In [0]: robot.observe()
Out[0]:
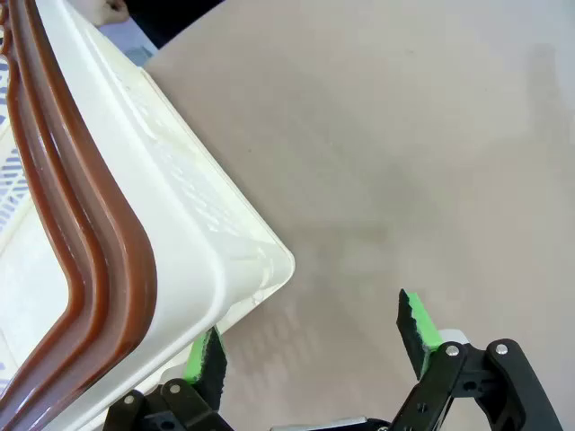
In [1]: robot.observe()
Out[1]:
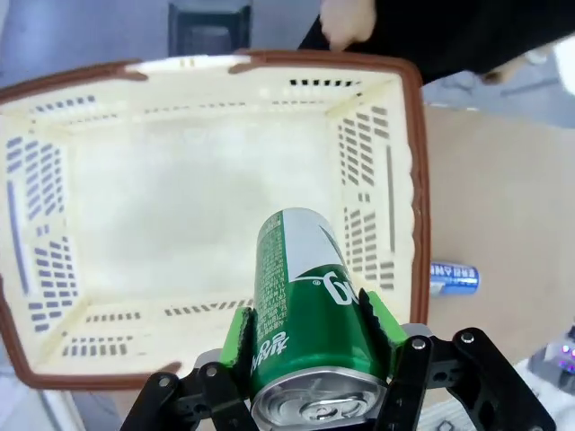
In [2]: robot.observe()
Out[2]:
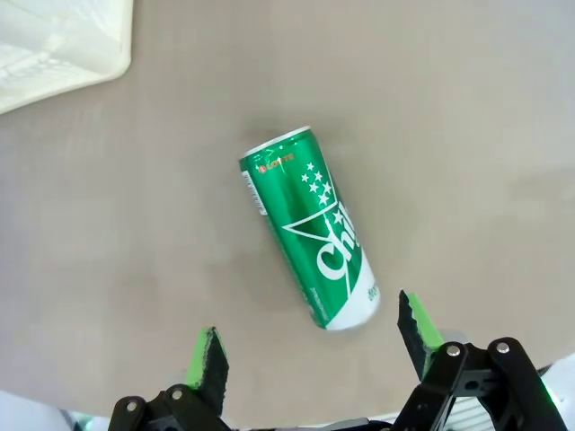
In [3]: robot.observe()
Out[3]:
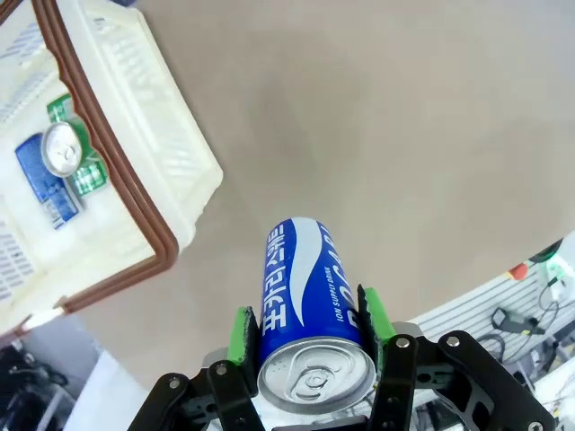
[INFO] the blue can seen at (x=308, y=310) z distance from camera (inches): 4.9
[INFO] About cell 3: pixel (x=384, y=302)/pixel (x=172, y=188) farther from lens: pixel (x=384, y=302)
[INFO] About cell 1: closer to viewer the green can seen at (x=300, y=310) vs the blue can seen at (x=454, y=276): green can
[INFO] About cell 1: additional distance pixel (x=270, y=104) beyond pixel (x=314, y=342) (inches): 10.9
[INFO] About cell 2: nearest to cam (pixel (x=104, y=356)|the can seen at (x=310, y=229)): can seen at (x=310, y=229)
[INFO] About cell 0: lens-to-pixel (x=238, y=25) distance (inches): 10.7
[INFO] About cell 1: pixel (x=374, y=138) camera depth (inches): 12.8
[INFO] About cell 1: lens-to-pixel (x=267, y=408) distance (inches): 3.8
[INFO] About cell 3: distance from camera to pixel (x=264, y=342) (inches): 4.9
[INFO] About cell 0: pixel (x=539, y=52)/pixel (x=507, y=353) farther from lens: pixel (x=539, y=52)
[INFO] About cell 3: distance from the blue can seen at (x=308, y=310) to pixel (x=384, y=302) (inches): 15.5
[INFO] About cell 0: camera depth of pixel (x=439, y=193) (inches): 9.3
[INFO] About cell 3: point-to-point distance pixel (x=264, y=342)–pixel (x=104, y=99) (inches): 7.1
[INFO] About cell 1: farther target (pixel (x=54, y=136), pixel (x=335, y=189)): pixel (x=335, y=189)
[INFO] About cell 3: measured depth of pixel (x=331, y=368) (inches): 4.6
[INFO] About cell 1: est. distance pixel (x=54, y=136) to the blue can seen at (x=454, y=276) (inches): 24.6
